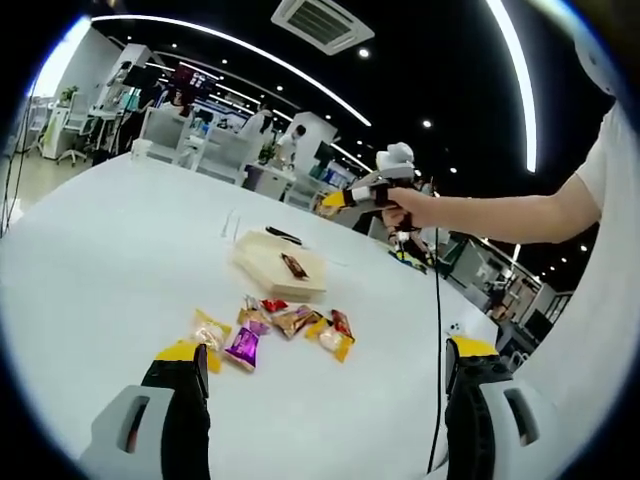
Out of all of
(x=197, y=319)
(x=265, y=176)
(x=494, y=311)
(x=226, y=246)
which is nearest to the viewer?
(x=197, y=319)

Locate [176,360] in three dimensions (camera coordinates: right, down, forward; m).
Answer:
(-0.066, 0.052, 0.068)

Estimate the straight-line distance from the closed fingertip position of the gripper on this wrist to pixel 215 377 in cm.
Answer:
14.8

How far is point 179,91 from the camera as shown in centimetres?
153.8

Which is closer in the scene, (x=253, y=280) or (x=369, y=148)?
(x=253, y=280)

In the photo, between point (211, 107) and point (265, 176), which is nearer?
point (265, 176)

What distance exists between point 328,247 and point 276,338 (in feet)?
1.801

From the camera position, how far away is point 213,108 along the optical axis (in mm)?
5045

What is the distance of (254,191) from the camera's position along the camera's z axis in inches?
108.02

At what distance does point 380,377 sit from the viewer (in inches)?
11.30

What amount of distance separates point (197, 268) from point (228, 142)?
63.15 inches

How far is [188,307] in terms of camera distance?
9.04 inches

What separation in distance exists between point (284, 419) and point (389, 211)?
15.23 inches

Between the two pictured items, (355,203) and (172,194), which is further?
(172,194)

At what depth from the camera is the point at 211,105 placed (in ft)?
16.178

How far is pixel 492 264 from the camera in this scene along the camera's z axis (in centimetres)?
414.3

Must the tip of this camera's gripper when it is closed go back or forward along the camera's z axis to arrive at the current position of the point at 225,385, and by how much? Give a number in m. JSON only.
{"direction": "forward", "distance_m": 0.043}

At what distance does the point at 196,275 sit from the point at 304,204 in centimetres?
300.5

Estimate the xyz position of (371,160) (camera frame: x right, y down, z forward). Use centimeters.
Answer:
(132.0, -231.2, 536.9)

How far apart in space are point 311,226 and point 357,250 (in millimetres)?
243

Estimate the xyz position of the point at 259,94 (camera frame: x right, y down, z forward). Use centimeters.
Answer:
(-185.9, -439.3, 483.5)

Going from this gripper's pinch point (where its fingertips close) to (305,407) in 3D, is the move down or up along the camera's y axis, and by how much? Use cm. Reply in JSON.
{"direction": "down", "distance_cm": 13.3}

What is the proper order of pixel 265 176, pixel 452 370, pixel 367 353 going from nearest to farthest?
1. pixel 452 370
2. pixel 367 353
3. pixel 265 176

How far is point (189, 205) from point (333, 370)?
53.0 centimetres

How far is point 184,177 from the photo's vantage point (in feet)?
2.206

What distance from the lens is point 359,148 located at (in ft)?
17.731

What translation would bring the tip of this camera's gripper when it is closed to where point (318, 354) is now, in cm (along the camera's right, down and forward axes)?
(-0.4, 11.1, 15.9)
